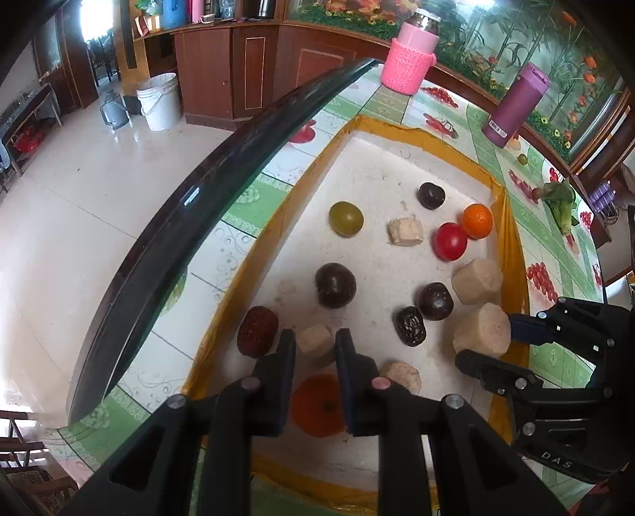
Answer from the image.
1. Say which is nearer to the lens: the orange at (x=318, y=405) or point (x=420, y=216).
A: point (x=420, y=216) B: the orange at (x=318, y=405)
B
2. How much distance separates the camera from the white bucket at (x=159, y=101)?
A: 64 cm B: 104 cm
B
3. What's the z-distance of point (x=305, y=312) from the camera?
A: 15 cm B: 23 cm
A
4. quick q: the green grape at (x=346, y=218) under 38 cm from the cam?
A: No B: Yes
B
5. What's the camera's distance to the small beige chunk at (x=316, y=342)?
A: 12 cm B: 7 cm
A
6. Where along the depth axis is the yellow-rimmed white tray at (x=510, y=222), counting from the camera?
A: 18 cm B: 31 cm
A
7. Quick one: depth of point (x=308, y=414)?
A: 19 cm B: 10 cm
B
